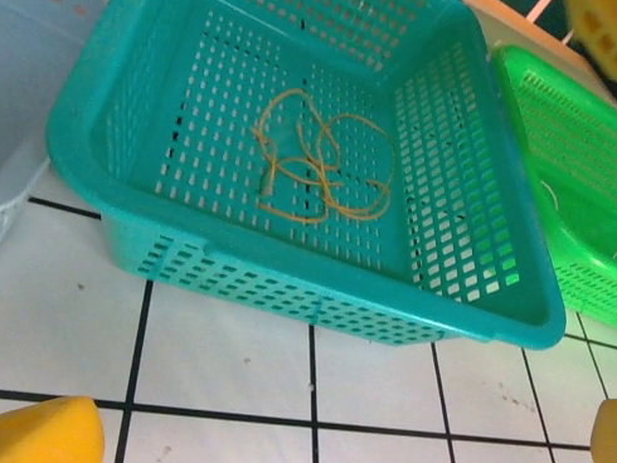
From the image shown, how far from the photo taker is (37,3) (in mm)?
322

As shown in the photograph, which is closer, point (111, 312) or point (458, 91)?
point (111, 312)

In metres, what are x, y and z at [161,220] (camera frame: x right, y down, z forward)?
(-0.050, -0.004, 0.172)

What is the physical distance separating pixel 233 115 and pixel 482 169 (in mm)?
184

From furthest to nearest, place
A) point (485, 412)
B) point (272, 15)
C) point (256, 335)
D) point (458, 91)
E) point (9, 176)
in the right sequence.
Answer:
point (272, 15) > point (458, 91) > point (485, 412) > point (256, 335) > point (9, 176)

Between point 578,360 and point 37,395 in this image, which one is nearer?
point 37,395

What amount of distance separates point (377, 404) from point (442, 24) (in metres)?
0.340

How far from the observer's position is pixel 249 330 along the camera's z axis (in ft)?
0.943

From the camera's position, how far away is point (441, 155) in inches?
15.25

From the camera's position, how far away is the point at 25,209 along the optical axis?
262 mm

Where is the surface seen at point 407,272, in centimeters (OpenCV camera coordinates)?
(7.2, 3.0, 36.0)

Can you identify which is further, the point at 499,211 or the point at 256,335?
the point at 499,211

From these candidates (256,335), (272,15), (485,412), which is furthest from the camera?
(272,15)

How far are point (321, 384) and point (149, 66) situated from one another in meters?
0.201

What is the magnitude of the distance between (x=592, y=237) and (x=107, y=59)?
0.548 meters

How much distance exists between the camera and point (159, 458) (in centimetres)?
23.0

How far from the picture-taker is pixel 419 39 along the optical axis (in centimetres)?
46.2

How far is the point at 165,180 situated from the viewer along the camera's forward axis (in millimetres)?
310

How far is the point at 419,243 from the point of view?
0.363 meters

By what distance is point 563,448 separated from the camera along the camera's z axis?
1.184ft

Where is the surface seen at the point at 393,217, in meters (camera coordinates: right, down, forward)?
(0.068, -0.011, 0.392)

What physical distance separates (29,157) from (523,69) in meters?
0.462

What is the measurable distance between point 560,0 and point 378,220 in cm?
32.4
